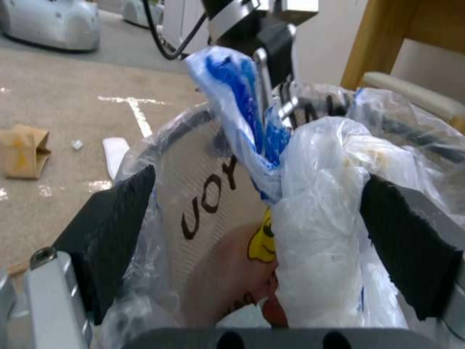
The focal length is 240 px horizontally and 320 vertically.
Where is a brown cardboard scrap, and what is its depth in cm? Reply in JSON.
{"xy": [21, 150], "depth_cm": 64.5}
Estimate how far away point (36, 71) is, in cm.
120.1
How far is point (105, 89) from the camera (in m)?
1.245
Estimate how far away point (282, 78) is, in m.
0.194
